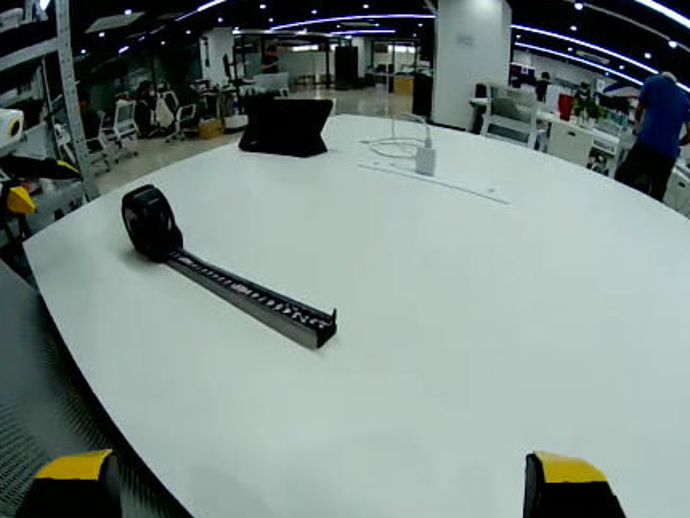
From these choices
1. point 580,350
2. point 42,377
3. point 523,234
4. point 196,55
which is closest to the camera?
point 42,377

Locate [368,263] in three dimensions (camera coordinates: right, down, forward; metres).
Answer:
(0.025, 0.005, 0.364)

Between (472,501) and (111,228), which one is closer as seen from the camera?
(472,501)

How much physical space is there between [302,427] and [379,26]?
713.0 cm

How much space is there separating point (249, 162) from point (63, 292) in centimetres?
48.7

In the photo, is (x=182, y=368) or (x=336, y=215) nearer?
(x=182, y=368)

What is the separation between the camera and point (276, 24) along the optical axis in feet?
18.40

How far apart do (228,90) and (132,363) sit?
5486 mm

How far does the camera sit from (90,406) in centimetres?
21.3

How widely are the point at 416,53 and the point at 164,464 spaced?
6756 millimetres

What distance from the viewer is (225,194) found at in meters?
0.55

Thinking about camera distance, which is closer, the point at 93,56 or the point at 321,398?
the point at 321,398

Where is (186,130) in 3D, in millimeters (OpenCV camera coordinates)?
(-2288, -1988, 4448)

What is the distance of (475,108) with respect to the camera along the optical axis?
3163 mm

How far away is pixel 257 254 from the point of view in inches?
14.99

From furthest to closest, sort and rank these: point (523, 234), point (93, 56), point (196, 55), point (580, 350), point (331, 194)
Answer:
point (196, 55), point (93, 56), point (331, 194), point (523, 234), point (580, 350)

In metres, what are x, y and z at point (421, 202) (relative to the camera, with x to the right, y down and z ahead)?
(0.118, -0.088, 0.515)

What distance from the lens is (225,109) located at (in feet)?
15.28

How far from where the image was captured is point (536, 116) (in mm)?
2519

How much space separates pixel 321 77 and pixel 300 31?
121.8 centimetres

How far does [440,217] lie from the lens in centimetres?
47.0

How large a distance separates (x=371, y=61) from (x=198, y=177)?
6.55 m

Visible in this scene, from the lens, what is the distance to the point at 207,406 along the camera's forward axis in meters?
0.21
